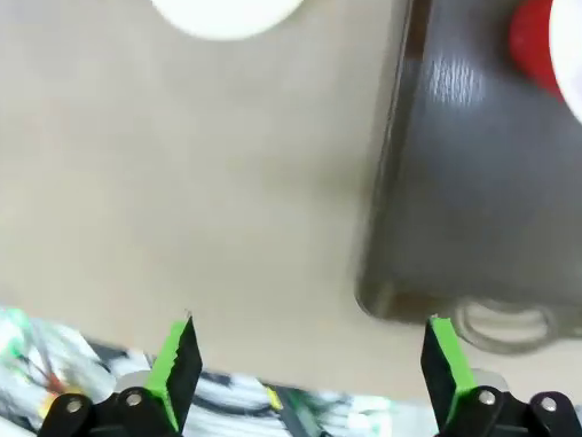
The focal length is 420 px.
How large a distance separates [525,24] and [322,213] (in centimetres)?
20.4

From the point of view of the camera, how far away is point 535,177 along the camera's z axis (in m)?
0.28

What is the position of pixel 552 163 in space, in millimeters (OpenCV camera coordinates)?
(203, -43, 276)

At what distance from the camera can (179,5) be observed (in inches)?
8.89

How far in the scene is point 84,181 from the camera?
0.35m

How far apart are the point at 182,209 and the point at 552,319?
350 mm

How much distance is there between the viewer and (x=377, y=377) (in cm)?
39.3

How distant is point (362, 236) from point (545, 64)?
196 millimetres

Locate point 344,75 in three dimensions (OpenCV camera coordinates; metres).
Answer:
(0.037, -0.101, 0.279)

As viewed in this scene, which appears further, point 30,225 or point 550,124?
point 30,225

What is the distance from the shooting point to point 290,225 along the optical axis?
0.34m

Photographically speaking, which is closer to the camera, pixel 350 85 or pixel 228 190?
pixel 350 85

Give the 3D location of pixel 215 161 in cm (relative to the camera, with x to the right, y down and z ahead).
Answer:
(-5.9, -4.5, 32.0)

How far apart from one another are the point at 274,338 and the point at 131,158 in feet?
0.69

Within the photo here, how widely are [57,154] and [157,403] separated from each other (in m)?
0.32

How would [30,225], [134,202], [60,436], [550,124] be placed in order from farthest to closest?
1. [30,225]
2. [134,202]
3. [550,124]
4. [60,436]

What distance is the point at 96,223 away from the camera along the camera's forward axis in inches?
14.27

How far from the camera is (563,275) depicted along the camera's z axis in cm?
31.4

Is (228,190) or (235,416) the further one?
(235,416)

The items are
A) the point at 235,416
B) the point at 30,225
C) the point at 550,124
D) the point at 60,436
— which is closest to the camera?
the point at 60,436

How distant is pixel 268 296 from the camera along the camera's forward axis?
36.8 cm

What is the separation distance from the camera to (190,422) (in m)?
0.70

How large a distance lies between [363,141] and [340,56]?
0.06 meters
